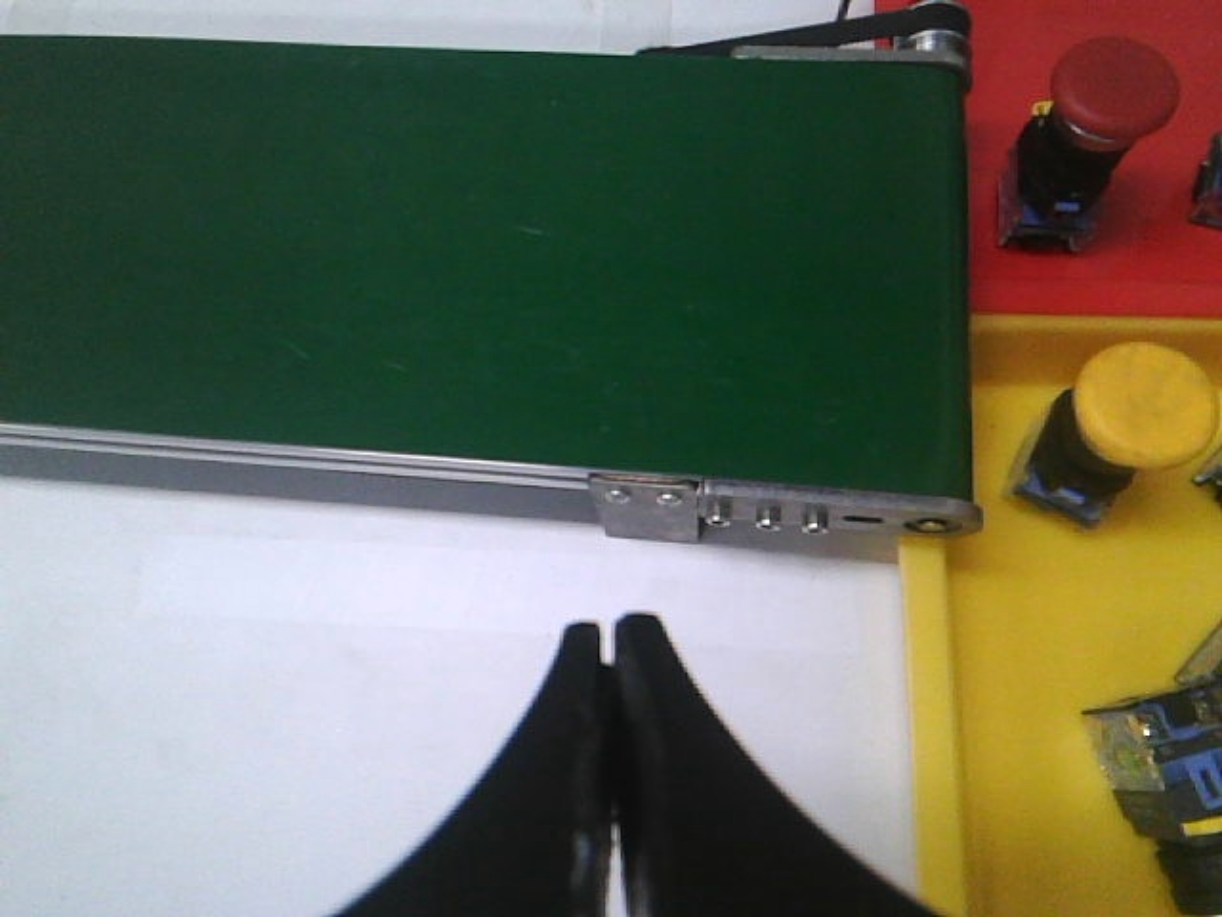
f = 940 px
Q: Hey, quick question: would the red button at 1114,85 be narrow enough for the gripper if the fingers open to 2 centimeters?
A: no
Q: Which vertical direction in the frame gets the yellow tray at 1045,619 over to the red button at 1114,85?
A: up
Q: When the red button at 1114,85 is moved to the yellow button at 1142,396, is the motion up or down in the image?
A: down
